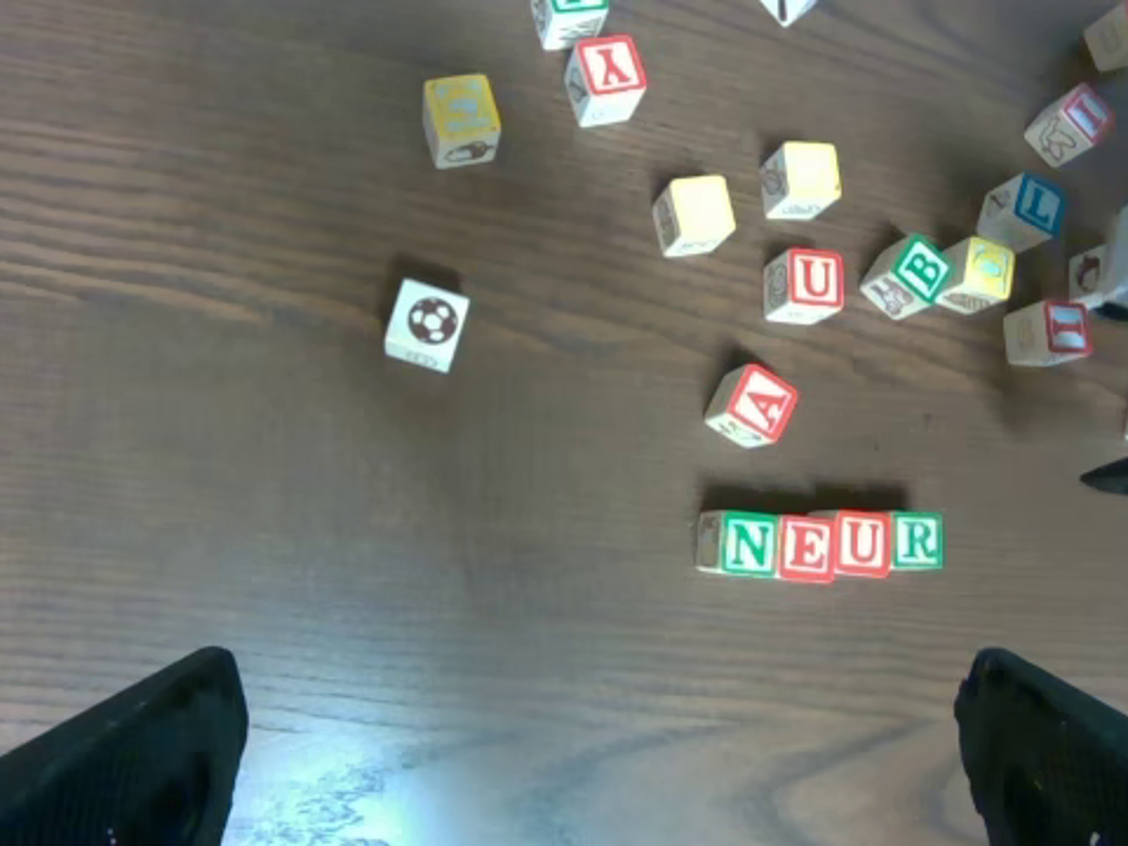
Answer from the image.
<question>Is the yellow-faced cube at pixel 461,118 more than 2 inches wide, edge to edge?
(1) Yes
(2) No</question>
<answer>(2)</answer>
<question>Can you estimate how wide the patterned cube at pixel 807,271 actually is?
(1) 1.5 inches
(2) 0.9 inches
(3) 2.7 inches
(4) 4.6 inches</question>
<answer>(1)</answer>
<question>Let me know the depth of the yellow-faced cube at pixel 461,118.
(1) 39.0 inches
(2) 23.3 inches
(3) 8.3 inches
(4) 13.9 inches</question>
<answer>(4)</answer>
